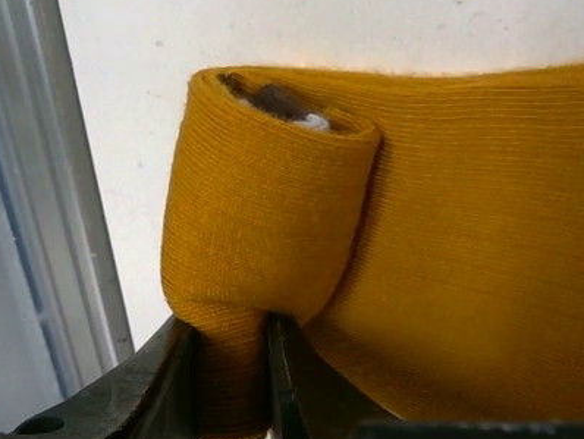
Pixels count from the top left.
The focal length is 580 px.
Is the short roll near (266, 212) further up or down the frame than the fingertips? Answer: The short roll near (266, 212) is further up in the frame.
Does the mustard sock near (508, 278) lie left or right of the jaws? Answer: Relative to my fingers, the mustard sock near (508, 278) is on my right.
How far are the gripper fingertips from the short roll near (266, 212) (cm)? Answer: Distance from the fingertips to the short roll near (266, 212): 4.1 cm.
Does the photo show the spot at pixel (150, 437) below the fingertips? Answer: Yes.
